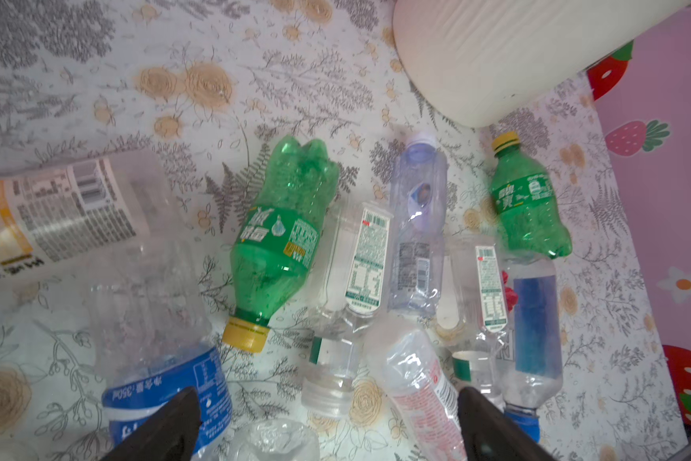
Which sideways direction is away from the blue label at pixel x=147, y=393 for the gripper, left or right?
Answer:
Right.
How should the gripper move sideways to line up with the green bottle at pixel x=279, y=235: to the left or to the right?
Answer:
Left.
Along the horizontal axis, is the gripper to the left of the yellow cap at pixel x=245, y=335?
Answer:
No.
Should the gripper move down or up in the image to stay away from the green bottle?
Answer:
Down.
